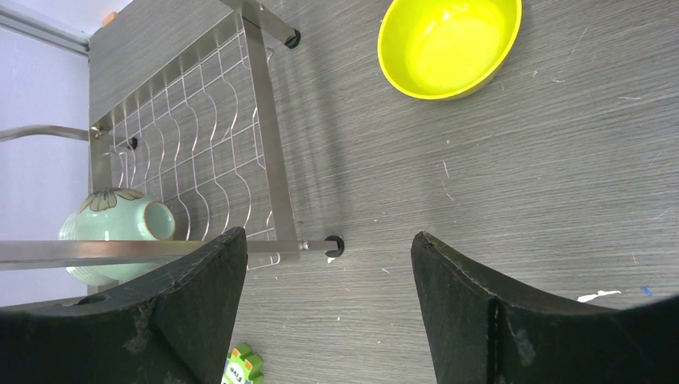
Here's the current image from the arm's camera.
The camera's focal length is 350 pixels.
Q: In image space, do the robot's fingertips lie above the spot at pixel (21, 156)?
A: no
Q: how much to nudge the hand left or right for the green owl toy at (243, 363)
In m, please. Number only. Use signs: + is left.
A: 0.106
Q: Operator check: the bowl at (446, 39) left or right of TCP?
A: right
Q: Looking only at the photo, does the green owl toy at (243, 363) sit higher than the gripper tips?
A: no
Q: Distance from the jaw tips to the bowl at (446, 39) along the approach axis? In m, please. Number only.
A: 0.227
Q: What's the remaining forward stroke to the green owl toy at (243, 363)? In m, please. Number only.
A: 0.029
